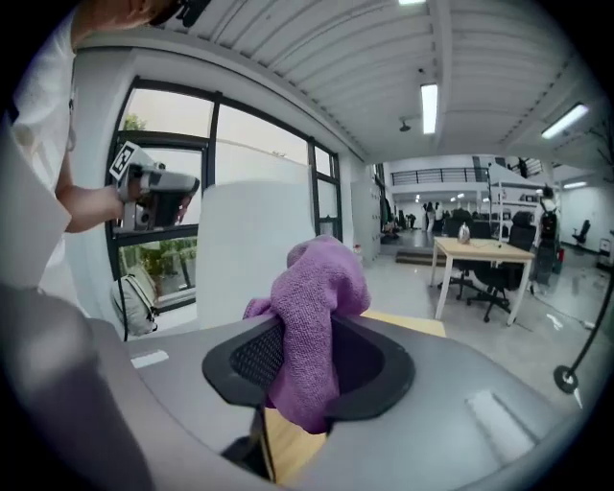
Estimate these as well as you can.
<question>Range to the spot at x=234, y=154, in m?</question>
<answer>About 1.38 m</answer>
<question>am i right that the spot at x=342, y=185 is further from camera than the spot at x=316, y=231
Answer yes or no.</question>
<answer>Yes</answer>
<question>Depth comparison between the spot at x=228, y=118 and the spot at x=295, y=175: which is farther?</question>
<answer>The spot at x=295, y=175</answer>
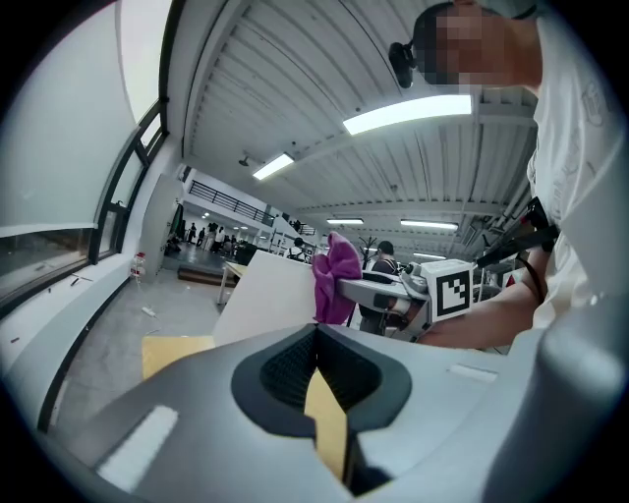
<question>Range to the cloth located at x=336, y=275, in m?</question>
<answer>About 0.21 m</answer>
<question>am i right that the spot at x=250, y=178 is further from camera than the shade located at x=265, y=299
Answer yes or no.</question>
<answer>Yes</answer>
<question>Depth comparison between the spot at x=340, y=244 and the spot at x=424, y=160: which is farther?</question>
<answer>The spot at x=424, y=160</answer>
